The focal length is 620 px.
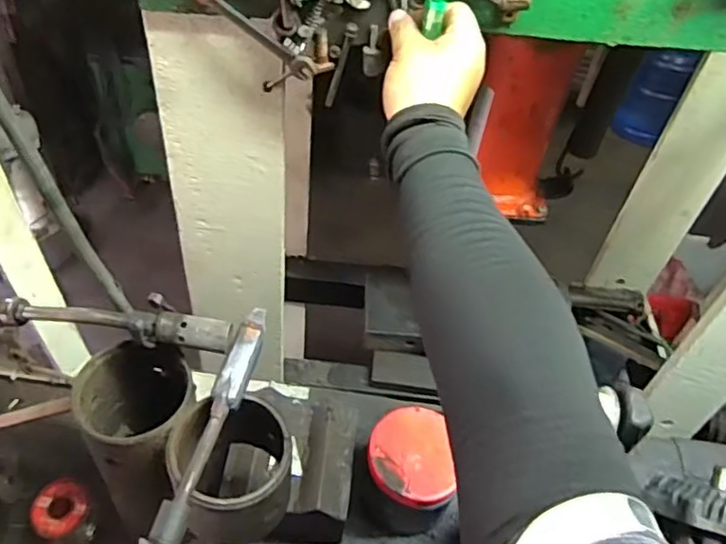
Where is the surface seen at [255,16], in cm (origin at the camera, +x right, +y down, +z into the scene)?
(-9.1, -21.4, 50.6)

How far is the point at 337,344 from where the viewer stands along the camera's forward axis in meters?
1.539

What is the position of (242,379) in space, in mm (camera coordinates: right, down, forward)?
(-90, 80, 452)

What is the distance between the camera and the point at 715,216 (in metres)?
1.761

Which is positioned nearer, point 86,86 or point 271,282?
point 271,282

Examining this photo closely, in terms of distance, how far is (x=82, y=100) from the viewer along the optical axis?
2008 millimetres

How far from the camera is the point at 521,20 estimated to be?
510 mm

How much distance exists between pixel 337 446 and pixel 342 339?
93.8 cm

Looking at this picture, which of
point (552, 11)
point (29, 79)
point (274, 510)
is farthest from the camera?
point (29, 79)

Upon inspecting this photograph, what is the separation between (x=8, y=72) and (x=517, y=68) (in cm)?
164.3

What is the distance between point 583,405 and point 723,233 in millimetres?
1660

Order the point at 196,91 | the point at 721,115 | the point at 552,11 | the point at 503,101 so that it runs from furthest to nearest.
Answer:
the point at 721,115
the point at 503,101
the point at 196,91
the point at 552,11

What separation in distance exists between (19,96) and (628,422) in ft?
6.257

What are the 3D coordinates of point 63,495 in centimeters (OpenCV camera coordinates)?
(-28.7, 21.4, 57.3)

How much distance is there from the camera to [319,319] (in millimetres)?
1535

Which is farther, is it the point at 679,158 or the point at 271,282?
the point at 679,158

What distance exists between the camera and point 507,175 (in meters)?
0.760

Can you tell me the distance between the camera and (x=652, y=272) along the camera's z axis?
3.792ft

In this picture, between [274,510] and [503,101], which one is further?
[503,101]

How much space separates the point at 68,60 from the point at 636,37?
1930mm

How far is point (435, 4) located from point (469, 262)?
0.681 feet

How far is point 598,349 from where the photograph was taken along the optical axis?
1127mm

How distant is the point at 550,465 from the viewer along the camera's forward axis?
0.949ft
